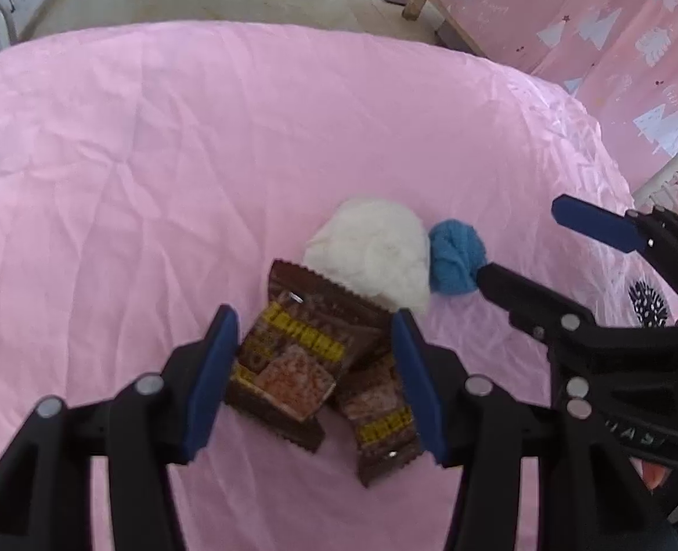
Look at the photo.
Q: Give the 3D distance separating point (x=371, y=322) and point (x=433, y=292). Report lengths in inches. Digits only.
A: 2.1
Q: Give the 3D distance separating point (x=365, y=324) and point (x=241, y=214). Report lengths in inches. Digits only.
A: 2.9
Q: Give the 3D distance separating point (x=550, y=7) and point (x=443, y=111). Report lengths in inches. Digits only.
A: 56.7
